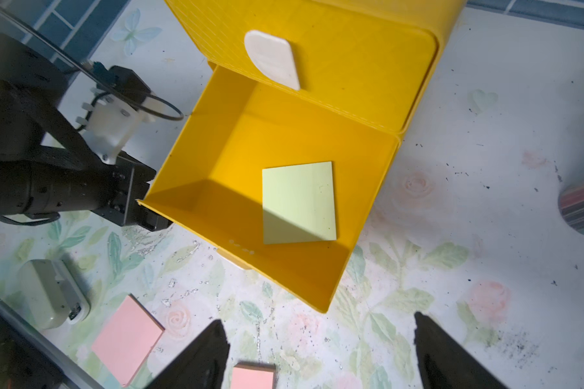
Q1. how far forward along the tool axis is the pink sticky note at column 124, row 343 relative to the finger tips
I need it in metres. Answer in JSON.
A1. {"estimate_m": 0.121}

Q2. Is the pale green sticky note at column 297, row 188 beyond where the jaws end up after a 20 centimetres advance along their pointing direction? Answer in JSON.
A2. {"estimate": false}

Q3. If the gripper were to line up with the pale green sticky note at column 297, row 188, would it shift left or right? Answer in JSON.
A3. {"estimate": "left"}

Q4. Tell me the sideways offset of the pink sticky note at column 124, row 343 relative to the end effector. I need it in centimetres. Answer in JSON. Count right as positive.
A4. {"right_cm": -26.2}

